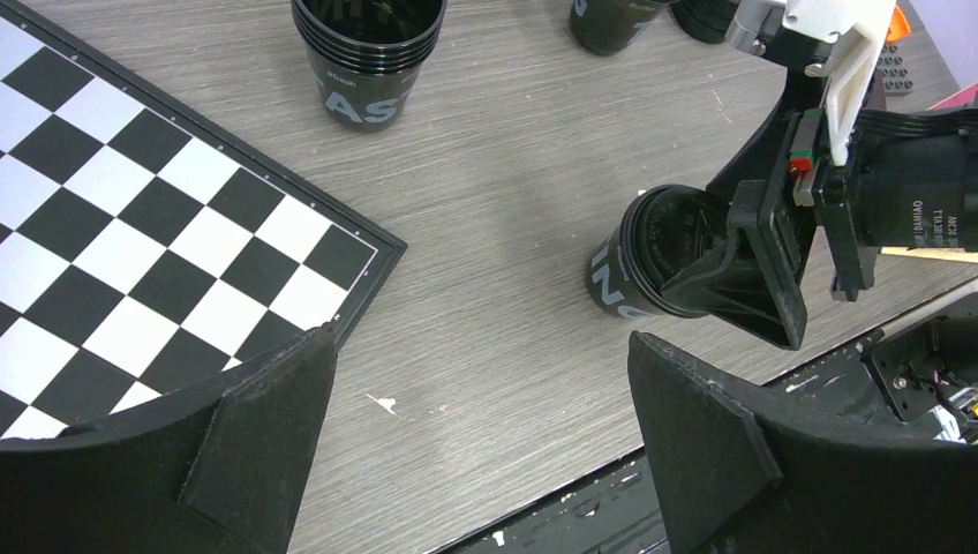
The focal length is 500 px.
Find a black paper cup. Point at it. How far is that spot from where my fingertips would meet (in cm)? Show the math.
Where the fingertips would meet: pixel (480, 340), depth ~ 14.9 cm
Black paper cup: pixel (623, 271), depth ~ 32.1 cm
Forward = object depth - fingertip depth = 32.1 - 14.9 = 17.2 cm
Right of the fingertips ~ 8.9 cm
Down from the fingertips ~ -2.3 cm
Distance = sqrt(forward**2 + right**2 + down**2) = sqrt(17.2**2 + 8.9**2 + (-2.3)**2) = 19.5 cm
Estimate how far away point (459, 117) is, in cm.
41.2
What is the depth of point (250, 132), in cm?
36.1
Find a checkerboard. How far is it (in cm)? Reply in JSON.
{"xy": [181, 256], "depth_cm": 30.8}
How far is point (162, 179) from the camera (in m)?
0.317
